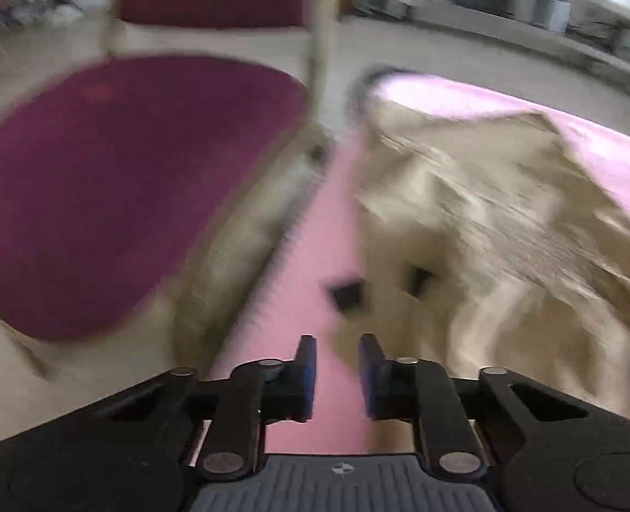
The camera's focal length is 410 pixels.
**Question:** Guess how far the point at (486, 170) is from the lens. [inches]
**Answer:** about 12.4 inches

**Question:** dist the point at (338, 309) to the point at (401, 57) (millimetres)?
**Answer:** about 1623 millimetres

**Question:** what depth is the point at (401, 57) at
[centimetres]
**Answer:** about 156.4 centimetres

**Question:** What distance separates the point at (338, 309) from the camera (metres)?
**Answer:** about 0.254 metres

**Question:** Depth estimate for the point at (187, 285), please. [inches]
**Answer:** about 10.4 inches

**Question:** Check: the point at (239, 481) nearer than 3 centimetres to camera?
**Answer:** no

